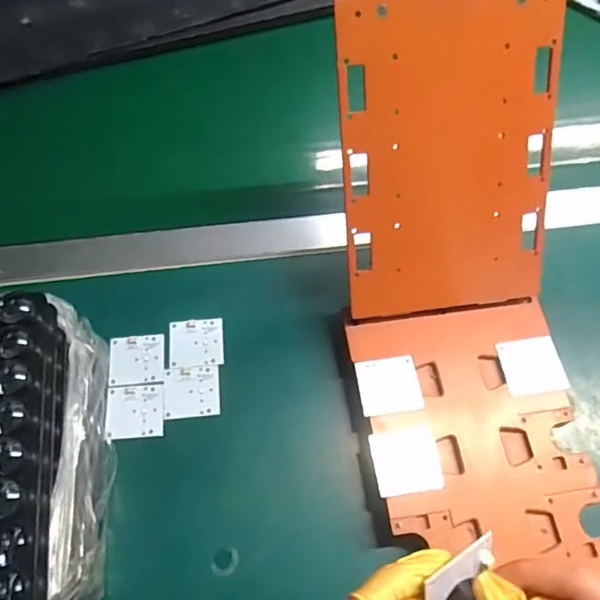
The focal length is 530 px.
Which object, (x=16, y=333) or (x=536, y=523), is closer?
(x=16, y=333)

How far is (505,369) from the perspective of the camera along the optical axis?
0.43 m

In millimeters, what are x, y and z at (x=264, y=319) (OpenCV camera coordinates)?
(-34, 18, 501)

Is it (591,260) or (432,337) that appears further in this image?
(591,260)

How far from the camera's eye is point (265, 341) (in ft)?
1.61

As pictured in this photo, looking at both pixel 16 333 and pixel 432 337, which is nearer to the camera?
pixel 16 333

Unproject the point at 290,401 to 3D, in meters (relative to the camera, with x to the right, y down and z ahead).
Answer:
(-0.008, 0.088, 0.458)

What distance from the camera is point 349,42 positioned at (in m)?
0.35

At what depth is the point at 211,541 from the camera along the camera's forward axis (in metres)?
0.41

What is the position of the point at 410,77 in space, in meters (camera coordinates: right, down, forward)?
(0.077, -0.156, 0.371)

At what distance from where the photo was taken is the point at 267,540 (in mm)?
408

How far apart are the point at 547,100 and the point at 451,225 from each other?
11.1cm

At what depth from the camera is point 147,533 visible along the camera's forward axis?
0.41 meters

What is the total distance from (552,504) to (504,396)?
0.275 ft

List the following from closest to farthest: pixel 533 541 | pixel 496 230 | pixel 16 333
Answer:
1. pixel 16 333
2. pixel 533 541
3. pixel 496 230

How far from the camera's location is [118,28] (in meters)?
0.62

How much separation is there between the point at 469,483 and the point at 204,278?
0.29 m

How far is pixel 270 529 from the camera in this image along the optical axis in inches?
16.21

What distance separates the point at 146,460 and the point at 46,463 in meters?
0.11

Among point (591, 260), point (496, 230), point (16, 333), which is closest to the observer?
point (16, 333)

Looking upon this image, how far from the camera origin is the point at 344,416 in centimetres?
44.7

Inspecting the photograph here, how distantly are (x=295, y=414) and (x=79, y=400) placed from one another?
0.568 feet

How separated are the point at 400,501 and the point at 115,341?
0.899ft
